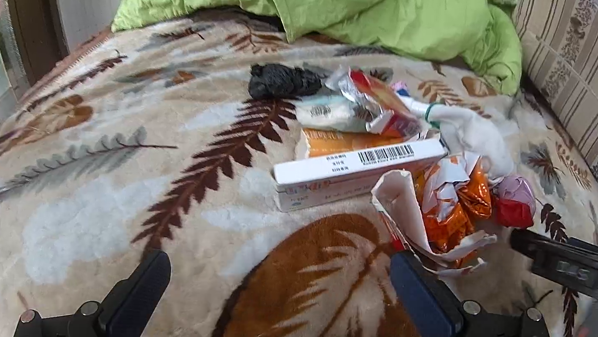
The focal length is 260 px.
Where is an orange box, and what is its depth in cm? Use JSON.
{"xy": [344, 142], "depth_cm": 20.5}
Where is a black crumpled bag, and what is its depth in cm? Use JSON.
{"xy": [282, 82], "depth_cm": 26.0}
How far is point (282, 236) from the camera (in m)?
0.17
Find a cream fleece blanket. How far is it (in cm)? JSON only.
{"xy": [122, 224], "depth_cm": 15.5}
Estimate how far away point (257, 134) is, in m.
0.24
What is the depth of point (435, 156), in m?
0.14
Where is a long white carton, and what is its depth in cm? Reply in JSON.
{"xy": [348, 169], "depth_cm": 14.0}
